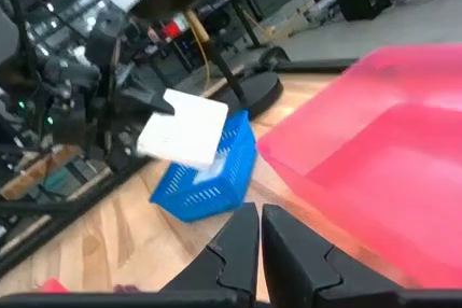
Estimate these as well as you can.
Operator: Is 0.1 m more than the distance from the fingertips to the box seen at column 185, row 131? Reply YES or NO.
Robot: NO.
